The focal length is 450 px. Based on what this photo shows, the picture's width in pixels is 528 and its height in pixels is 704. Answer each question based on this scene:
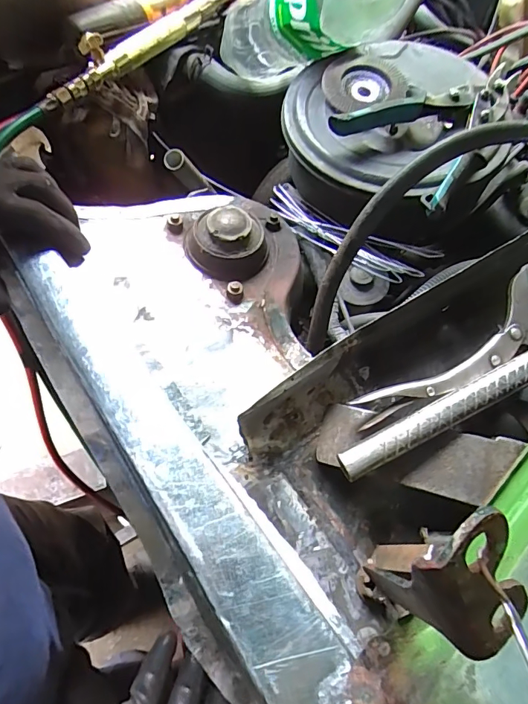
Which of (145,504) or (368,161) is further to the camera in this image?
(368,161)

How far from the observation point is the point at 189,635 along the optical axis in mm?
335

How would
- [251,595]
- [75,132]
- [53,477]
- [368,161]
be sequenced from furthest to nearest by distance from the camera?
1. [53,477]
2. [75,132]
3. [368,161]
4. [251,595]

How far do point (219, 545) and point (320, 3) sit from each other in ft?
1.85

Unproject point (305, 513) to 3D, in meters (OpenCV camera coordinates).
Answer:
(0.033, 0.130, 0.359)

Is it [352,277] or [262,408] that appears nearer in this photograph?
[262,408]

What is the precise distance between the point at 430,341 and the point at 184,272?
0.759 ft

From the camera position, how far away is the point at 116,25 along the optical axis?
0.57 meters

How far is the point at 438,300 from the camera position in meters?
0.37

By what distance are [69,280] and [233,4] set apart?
0.52 metres

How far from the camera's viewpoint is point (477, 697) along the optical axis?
0.20 meters

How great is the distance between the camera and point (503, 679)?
0.20 m

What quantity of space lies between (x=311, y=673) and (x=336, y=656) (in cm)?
1.6

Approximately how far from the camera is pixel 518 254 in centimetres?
37.1

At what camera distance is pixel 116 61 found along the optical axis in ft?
1.74

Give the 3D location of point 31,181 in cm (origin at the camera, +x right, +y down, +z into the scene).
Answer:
(-18.2, -13.4, 35.1)

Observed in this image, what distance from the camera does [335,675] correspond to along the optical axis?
23.7cm

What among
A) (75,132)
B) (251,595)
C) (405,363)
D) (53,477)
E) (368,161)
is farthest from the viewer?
(53,477)

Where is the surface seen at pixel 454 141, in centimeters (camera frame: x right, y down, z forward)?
(14.2, -15.7, 33.4)

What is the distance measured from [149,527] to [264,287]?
0.740 feet

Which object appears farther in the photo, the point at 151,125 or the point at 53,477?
the point at 53,477

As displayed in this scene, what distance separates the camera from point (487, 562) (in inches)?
5.53

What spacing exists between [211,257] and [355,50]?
13.04 inches
